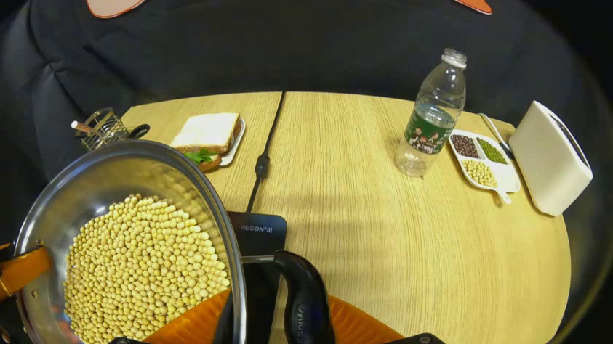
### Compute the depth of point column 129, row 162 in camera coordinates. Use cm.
15.8 cm

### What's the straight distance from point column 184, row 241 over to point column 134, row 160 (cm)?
9.0 cm

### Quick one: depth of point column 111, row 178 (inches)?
6.5 in

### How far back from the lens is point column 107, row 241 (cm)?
15.7 cm

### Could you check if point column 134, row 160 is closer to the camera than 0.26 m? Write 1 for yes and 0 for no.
1

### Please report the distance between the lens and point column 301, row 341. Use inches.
3.2 in

